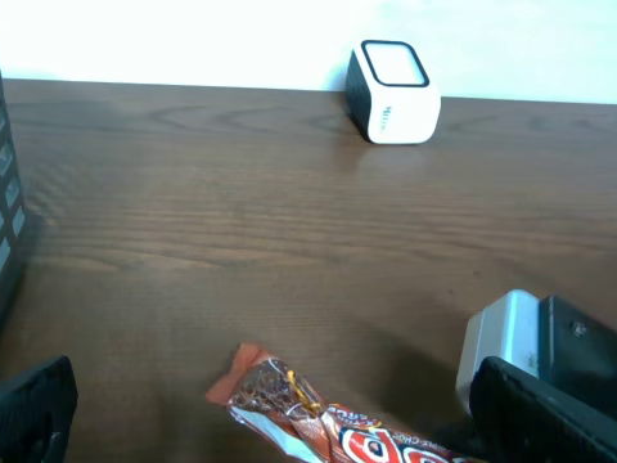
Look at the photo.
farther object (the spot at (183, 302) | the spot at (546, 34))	spot at (546, 34)
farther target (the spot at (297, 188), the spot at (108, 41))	spot at (108, 41)
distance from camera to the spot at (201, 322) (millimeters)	281
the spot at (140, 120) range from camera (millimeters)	478
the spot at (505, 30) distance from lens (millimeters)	621
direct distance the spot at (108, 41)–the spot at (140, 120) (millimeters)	135
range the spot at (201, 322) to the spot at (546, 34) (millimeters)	654
